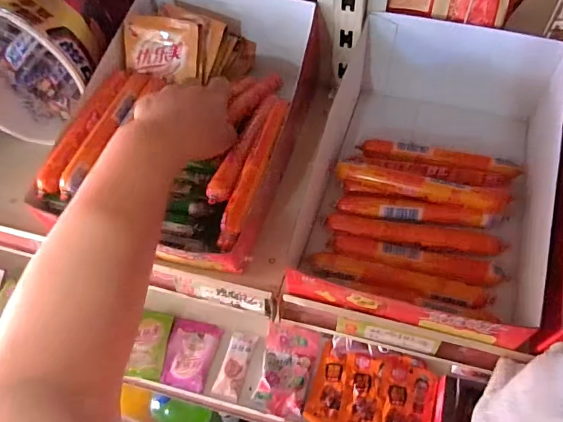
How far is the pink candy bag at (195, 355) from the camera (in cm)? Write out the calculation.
Endpoints: (201, 321), (180, 389)
Physical span ~ 12.3 cm
Span in pixels = sqrt((201 - 180)**2 + (389 - 321)**2) = 71 px
Focal length ~ 440 px
Distance = focal length * physical span / span in pixels = 440 * 12.3 / 71 = 76.2 cm
